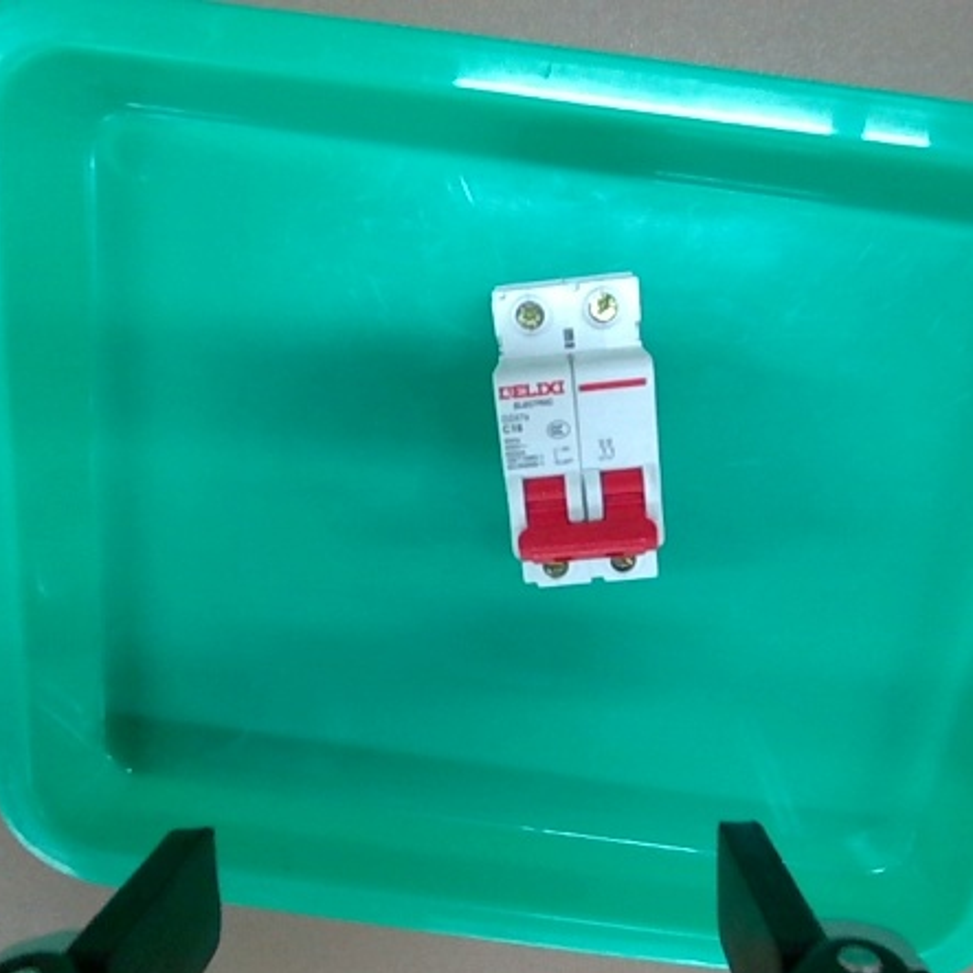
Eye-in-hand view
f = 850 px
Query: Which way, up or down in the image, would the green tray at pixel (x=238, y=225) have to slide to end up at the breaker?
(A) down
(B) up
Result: A
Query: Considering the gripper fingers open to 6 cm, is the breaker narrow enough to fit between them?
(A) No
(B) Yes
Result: B
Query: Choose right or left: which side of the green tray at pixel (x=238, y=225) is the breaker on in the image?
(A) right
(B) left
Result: A
